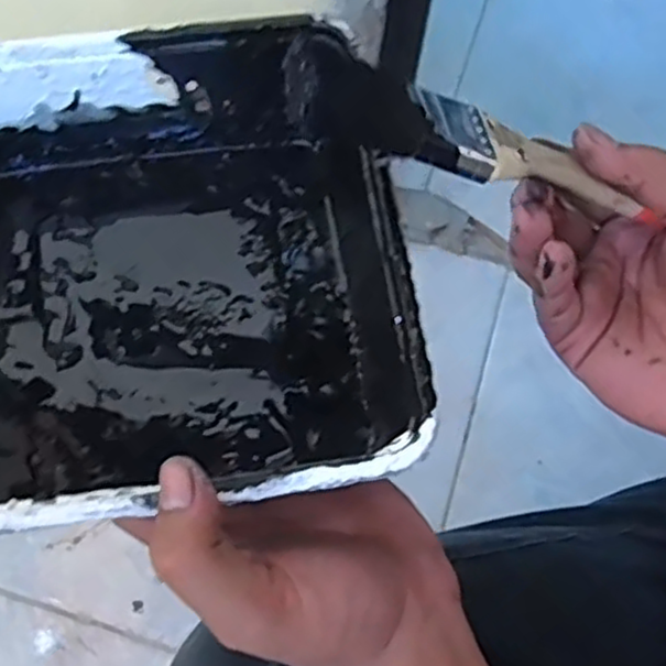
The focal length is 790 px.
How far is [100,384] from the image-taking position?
333mm

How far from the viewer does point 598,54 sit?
2.618 ft

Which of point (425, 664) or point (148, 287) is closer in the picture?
point (425, 664)

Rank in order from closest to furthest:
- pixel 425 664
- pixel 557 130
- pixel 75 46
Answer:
1. pixel 425 664
2. pixel 75 46
3. pixel 557 130

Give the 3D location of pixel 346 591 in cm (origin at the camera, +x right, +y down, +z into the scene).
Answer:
(0.4, 8.8, 26.5)

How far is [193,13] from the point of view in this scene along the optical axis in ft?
1.83

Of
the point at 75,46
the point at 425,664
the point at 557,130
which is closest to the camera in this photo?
the point at 425,664

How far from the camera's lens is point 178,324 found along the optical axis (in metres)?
0.35

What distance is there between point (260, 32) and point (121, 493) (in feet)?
0.65

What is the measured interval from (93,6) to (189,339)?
0.36 meters

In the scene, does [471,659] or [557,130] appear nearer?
[471,659]

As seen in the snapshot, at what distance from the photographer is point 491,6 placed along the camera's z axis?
0.82 m

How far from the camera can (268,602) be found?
248 millimetres

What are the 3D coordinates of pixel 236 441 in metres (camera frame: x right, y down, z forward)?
(-0.040, 0.046, 0.324)

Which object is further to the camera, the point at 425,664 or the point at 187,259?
the point at 187,259

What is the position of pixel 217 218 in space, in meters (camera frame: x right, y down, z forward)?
(-0.055, -0.054, 0.374)

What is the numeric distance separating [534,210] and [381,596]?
5.84 inches

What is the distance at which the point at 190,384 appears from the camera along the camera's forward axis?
33.5cm

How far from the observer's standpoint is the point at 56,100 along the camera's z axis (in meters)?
0.35

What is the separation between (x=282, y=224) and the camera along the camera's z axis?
1.219 feet

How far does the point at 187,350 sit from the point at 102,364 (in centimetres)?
3.7

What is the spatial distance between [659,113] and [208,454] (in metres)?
0.63
